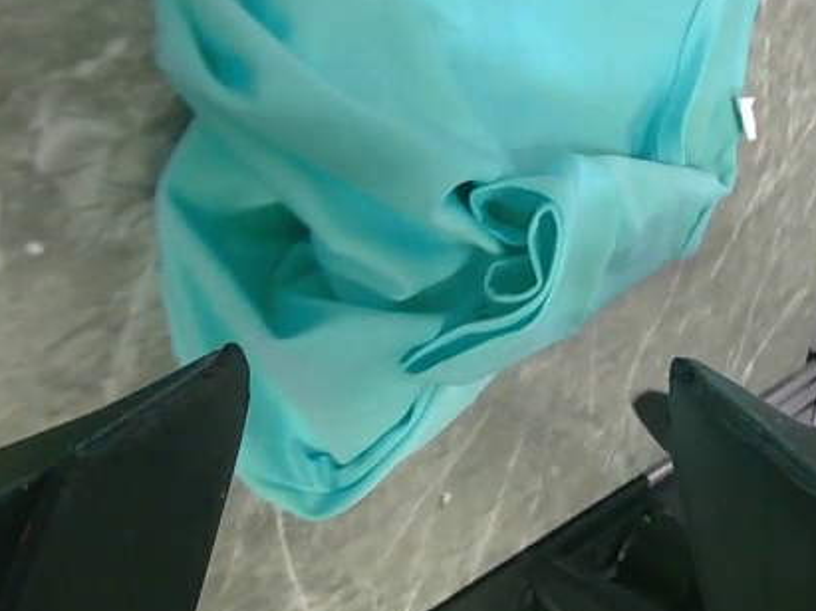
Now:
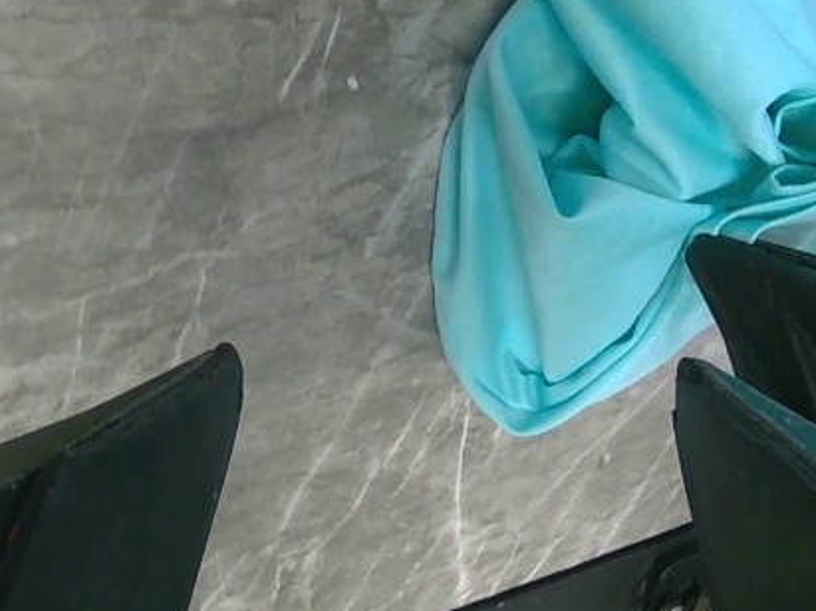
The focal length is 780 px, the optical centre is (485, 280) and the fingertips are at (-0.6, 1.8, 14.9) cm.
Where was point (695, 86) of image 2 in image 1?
[372, 195]
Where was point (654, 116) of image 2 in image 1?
[347, 227]
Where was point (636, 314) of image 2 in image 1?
[409, 405]
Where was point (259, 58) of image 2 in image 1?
out of view
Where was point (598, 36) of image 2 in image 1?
[264, 164]
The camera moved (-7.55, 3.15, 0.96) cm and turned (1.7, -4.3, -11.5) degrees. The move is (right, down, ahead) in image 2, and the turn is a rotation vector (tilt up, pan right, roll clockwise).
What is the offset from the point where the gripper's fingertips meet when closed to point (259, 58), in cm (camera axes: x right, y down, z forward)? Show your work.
Same point in image 1: out of view, so can't triangulate
Depth by eye ≈ 21.7 cm
Right of the camera = (x - centre x) × depth / focal length = (259 - 485) × 21.7 / 780 = -6.3 cm
Down from the camera = (y - centre y) × depth / focal length = (58 - 280) × 21.7 / 780 = -6.2 cm
From the fingertips = (right, down, depth) - fingertips = (-6.3, -6.2, 21.7) - (-0.6, 1.8, 14.9) = (-5.7, -8.0, 6.8) cm
Between the fingers? no
